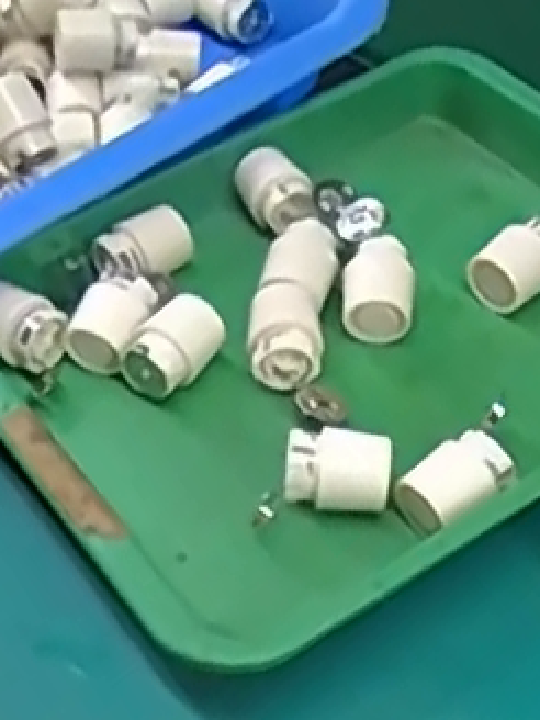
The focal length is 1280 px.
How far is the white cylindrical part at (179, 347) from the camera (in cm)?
36.6
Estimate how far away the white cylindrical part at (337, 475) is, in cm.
33.2
